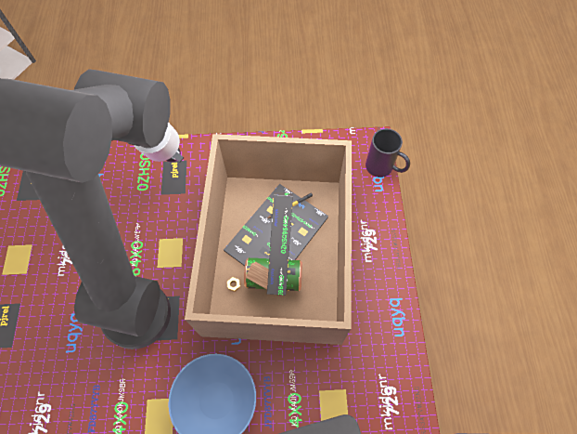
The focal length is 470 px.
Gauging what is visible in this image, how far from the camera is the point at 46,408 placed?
0.94 m

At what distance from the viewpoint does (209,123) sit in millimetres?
2019

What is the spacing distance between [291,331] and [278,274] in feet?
0.36

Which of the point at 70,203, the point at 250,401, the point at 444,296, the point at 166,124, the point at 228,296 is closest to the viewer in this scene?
the point at 70,203

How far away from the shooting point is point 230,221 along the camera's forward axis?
1.11 metres

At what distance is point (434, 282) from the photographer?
1718mm

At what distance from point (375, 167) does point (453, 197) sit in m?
0.87

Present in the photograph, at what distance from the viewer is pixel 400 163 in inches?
75.99

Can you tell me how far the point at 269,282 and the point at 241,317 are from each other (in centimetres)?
9.1

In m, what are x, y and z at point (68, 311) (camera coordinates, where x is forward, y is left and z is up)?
(1.024, 0.481, -0.207)

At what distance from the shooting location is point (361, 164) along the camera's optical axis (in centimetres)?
117.2

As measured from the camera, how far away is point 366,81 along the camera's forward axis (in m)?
2.11

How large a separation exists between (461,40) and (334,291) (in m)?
1.70

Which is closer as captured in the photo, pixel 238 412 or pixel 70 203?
pixel 70 203

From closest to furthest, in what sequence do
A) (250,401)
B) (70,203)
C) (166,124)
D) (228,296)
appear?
1. (70,203)
2. (166,124)
3. (250,401)
4. (228,296)

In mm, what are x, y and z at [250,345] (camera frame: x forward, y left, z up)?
(991, 82, -271)

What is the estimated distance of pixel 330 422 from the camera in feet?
3.02

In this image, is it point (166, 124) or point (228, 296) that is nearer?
point (166, 124)

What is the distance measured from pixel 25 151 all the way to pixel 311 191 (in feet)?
2.28

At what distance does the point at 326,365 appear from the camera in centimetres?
97.3

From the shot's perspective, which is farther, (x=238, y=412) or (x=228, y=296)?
(x=228, y=296)

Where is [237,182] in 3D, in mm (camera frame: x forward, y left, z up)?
(1150, 124, 85)

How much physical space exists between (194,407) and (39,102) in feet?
2.15
